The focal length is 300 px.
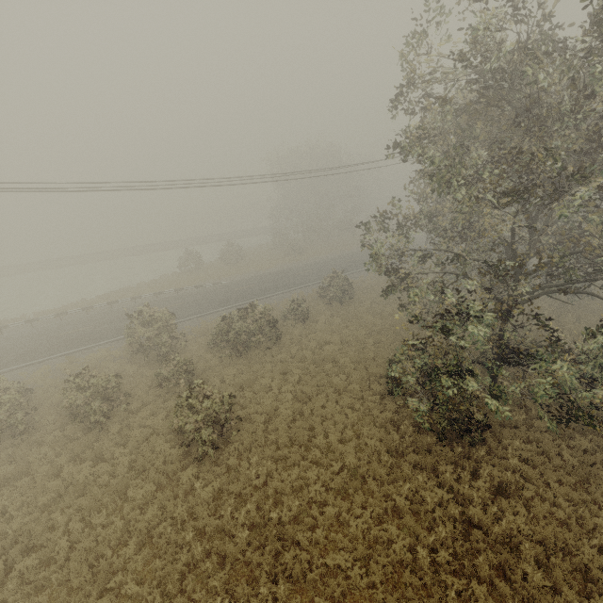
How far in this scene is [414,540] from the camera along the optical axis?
916cm

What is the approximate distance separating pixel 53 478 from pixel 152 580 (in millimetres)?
6178

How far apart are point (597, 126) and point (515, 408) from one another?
11.0 meters

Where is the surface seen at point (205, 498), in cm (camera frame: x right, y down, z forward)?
(-346, 715, 1092)

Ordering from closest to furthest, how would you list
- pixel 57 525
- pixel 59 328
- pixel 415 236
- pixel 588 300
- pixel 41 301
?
pixel 57 525 < pixel 588 300 < pixel 59 328 < pixel 41 301 < pixel 415 236

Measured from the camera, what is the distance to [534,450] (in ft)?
38.7

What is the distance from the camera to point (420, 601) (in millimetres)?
7844

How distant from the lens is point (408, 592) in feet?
26.9

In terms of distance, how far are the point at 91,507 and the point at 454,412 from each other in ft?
46.3

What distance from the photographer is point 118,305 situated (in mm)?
30016

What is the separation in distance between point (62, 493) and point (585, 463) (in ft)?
64.0

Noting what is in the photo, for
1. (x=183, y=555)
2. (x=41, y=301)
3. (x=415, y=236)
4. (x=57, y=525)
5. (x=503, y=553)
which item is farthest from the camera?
(x=415, y=236)

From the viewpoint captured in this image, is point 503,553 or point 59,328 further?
point 59,328

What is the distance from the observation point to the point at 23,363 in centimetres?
2052

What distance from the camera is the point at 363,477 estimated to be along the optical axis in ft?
37.7

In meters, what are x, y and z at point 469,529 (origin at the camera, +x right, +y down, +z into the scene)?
(5.35, 7.26, 9.59)

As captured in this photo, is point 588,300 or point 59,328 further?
point 59,328

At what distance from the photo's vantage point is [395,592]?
8.30 meters

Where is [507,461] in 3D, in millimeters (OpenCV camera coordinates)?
(7831, 6075, 11469)

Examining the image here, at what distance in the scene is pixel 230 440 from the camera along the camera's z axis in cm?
1304

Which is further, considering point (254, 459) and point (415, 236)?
point (415, 236)

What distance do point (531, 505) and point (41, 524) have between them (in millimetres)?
16362
